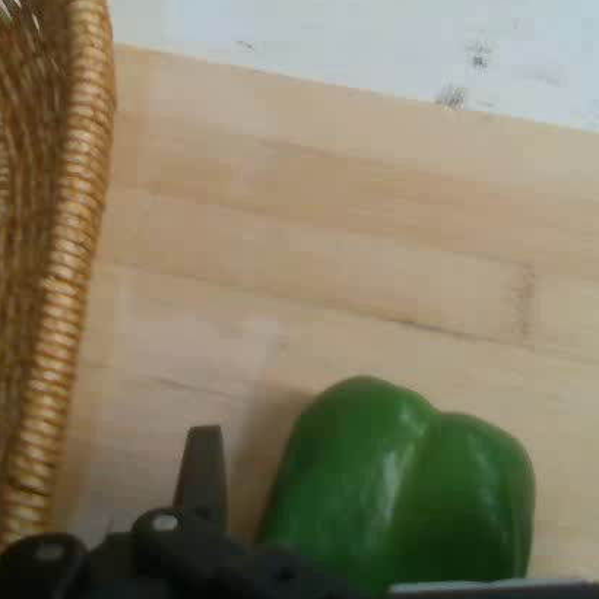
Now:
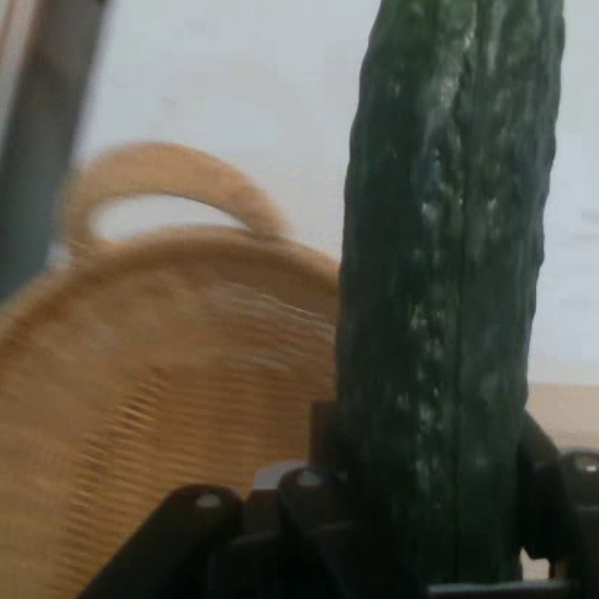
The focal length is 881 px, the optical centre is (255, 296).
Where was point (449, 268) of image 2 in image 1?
out of view
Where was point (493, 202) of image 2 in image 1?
out of view
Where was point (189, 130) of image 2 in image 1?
out of view
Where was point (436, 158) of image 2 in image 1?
out of view
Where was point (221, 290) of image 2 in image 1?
out of view
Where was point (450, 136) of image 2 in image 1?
out of view
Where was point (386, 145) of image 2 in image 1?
out of view
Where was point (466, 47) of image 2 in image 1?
out of view
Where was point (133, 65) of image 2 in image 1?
out of view
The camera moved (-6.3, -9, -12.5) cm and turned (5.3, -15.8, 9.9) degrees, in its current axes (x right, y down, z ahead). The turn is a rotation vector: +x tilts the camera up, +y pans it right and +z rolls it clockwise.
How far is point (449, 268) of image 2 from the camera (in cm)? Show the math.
Same point in image 1: out of view, so can't triangulate
Depth ≈ 14.1 cm
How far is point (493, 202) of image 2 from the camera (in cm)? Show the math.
Same point in image 1: out of view, so can't triangulate
Depth ≈ 14.2 cm
